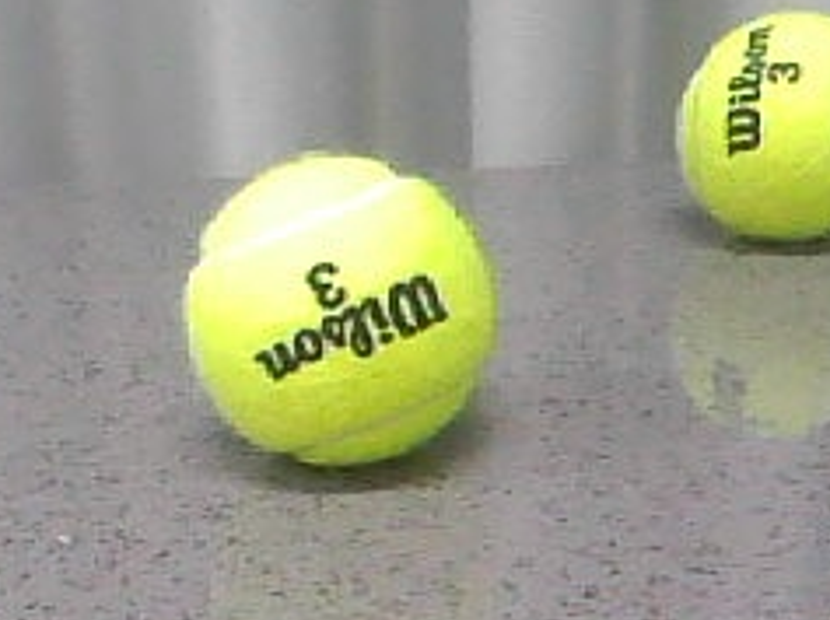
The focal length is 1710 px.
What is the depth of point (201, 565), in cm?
34.8
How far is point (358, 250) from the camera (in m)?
0.359
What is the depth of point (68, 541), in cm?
36.1
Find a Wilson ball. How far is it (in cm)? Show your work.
Pixel: (337, 310)
Edge pixels: (296, 461), (385, 166)
Span in the image = sqrt((385 - 296)^2 + (461 - 166)^2) = 308 px
True span ≈ 6.6 cm
Depth = focal length * true span / span in the image = 1710 * 6.6 / 308 = 36.6 cm
